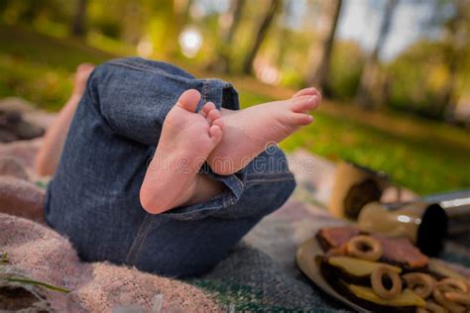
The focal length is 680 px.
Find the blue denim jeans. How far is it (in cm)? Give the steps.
Location: (125, 162)
Opposite edges: (73, 119), (238, 240)
Apparent size = √((238 − 73)² + (240 − 119)²) = 205 px
Actual size ≈ 20.2 cm
Distance from the camera = focal length × actual size / apparent size = 680 × 20.2 / 205 = 67.0 cm
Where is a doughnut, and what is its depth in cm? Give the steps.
Location: (364, 248)
Opposite edges: (346, 244), (382, 252)
Apparent size = √((382 − 346)² + (252 − 244)²) = 37 px
Actual size ≈ 4.3 cm
Distance from the camera = focal length × actual size / apparent size = 680 × 4.3 / 37 = 79.0 cm
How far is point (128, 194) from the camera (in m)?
0.666
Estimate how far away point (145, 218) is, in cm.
67.1
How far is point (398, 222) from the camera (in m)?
0.912
